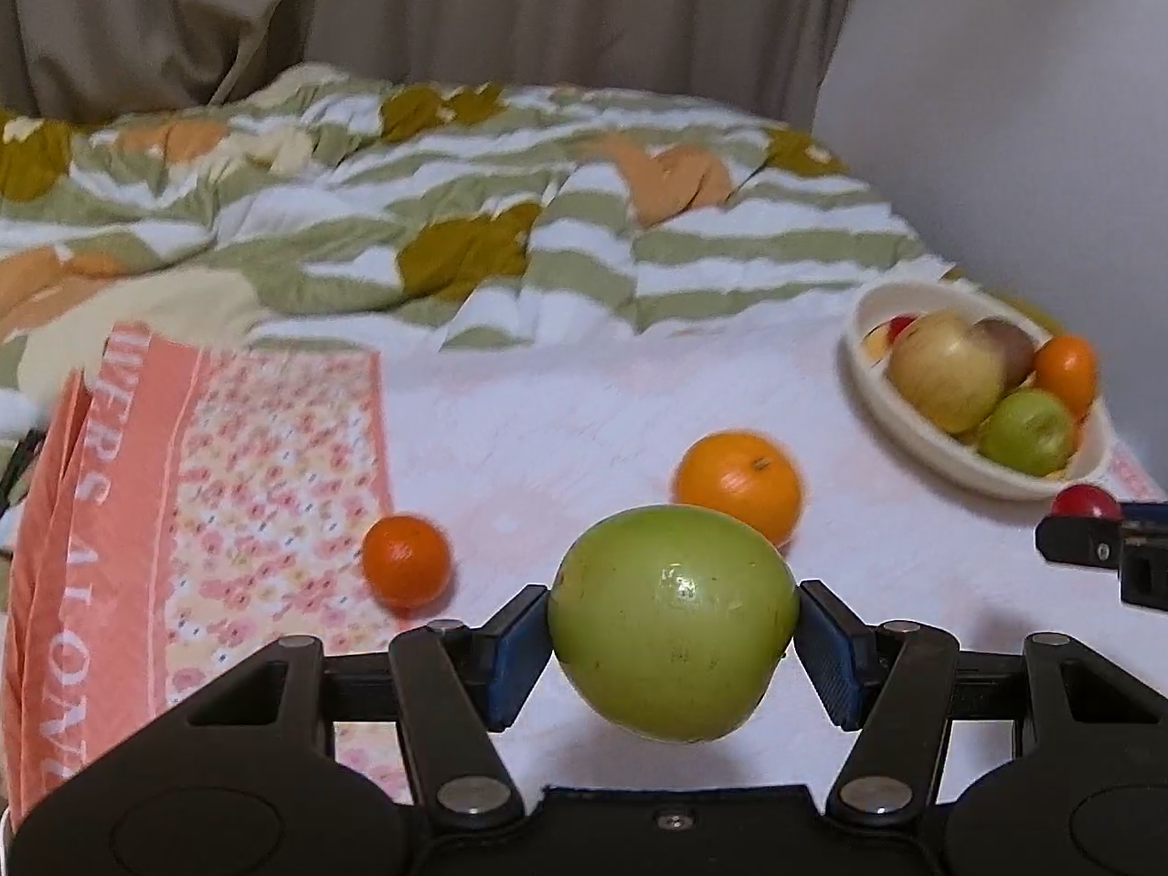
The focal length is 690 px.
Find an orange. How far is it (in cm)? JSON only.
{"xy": [733, 472], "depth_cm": 28.1}
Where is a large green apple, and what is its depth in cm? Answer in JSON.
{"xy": [673, 608], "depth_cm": 12.7}
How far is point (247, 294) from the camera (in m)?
0.583
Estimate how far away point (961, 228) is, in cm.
109.5
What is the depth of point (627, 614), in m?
0.127
